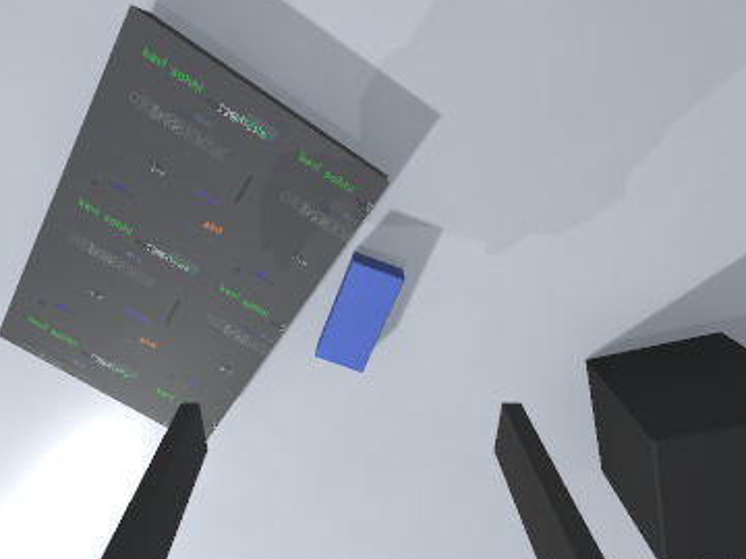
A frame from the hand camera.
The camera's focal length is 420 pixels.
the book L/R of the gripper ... left
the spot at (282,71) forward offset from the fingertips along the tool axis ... 4 inches
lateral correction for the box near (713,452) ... 5 inches to the right
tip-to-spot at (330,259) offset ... 0 inches to the left, 1 inch up and 3 inches forward
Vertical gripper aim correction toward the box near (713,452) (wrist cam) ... down
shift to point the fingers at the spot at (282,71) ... 1 inch to the left and 3 inches up
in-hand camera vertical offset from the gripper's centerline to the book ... 1 inch up
